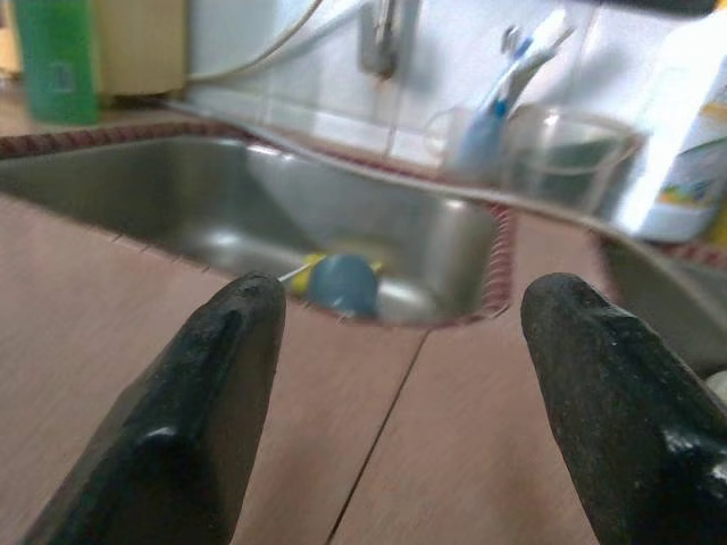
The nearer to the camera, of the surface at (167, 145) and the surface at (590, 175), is the surface at (590, 175).
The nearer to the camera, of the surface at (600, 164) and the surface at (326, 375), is the surface at (326, 375).
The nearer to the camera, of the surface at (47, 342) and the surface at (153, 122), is the surface at (47, 342).
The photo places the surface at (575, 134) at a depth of 432 mm.
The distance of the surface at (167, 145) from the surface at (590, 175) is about 456 mm.
